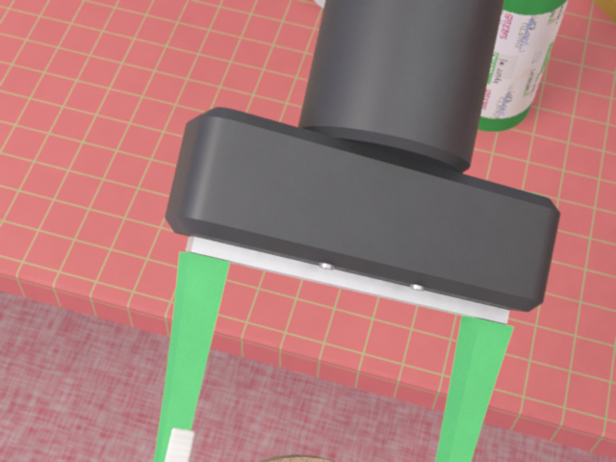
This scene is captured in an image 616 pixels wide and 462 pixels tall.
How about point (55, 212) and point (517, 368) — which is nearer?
point (517, 368)

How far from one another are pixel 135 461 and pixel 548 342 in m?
0.91

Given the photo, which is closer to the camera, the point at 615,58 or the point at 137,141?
the point at 137,141

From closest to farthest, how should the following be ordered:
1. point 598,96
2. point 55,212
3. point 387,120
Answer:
point 387,120 < point 55,212 < point 598,96

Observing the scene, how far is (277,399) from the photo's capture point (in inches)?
57.14

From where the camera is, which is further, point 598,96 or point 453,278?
point 598,96

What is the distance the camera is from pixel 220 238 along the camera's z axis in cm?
32.1

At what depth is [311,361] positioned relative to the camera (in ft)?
1.97

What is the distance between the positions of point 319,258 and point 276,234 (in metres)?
0.02

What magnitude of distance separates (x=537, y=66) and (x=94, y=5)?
1.051ft

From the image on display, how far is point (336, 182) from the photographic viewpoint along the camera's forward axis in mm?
330

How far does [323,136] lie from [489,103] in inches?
13.90

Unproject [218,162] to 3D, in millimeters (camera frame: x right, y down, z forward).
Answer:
(-28, -22, 317)

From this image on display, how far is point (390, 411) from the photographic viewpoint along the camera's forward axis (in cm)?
144.9

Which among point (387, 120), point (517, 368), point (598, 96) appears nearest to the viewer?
point (387, 120)

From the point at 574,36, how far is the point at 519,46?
0.14 metres

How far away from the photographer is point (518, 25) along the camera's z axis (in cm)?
60.0

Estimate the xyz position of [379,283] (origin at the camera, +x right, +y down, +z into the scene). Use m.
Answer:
(0.025, 0.018, 0.352)

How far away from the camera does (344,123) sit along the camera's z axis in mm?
330

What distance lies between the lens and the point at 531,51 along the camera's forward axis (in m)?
0.62

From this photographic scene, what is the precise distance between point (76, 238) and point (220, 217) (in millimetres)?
335

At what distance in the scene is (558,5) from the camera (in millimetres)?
594

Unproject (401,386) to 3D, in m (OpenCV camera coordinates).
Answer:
(0.055, 0.091, 0.596)
